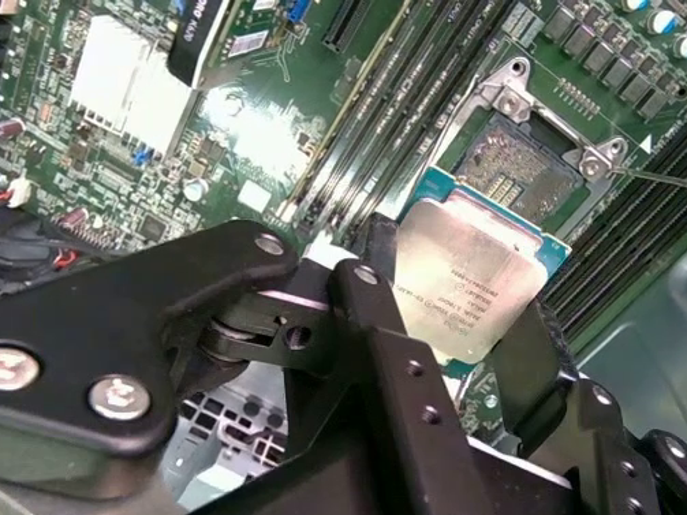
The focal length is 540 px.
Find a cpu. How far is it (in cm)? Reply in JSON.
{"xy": [473, 279], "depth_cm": 15.1}
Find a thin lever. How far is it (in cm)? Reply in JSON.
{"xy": [683, 183], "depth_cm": 24.0}
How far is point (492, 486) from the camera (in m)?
0.086
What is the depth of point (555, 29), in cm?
21.4
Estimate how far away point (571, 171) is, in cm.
24.2
